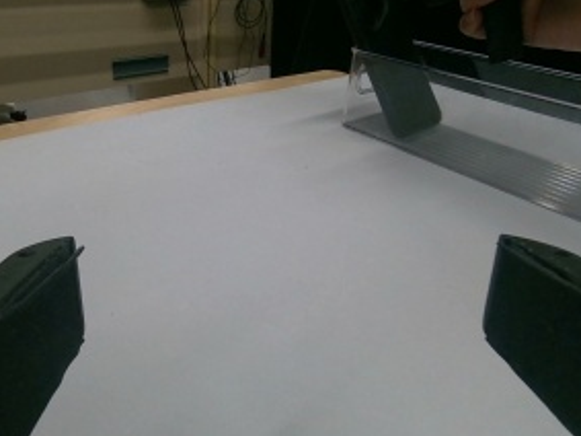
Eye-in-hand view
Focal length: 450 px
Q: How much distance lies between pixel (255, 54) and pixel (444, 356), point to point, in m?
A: approx. 1.75 meters
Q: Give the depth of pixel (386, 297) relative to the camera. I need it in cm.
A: approx. 24 centimeters
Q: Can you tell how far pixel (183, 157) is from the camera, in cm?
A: approx. 36 centimeters
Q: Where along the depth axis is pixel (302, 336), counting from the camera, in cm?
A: approx. 21 centimeters
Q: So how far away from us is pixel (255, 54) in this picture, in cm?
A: approx. 180 centimeters
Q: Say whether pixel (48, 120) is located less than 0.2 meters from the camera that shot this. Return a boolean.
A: false
